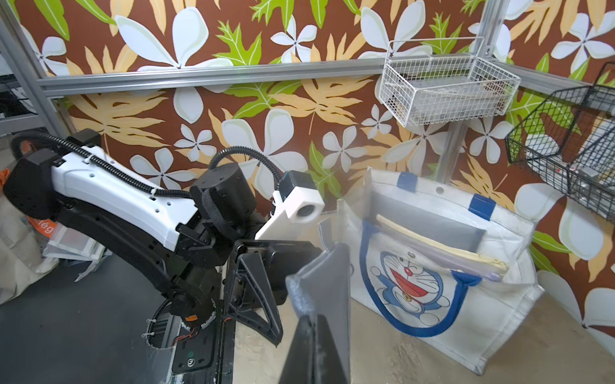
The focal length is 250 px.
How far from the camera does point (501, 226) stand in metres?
0.442

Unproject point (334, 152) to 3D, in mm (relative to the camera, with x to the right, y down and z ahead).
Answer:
(82, -113, 746)

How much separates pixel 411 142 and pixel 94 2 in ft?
2.669

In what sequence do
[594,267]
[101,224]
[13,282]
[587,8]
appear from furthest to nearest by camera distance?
[13,282], [594,267], [587,8], [101,224]

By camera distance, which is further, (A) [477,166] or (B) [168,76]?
(A) [477,166]

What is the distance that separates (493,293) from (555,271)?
0.367m

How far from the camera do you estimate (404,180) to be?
53.6 centimetres

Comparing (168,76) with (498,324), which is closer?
(498,324)

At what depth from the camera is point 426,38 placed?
61.7cm

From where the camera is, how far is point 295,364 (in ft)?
0.230

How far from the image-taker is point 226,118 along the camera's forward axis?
2.050 ft

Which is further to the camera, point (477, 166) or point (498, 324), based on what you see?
point (477, 166)

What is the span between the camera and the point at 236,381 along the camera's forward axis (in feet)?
1.505

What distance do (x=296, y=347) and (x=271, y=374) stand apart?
47.6 centimetres

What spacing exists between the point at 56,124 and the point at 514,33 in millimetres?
1050

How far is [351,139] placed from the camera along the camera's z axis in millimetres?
733

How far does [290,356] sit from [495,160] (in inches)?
31.76

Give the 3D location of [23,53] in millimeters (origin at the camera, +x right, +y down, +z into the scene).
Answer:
(-529, -242, 467)

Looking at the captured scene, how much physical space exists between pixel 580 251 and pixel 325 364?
719mm

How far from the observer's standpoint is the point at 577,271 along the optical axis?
0.522 metres

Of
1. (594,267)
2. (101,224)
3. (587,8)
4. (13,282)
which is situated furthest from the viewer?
(13,282)

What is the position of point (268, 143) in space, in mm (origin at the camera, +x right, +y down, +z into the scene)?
(-106, -124, 686)

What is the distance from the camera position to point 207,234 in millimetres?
346
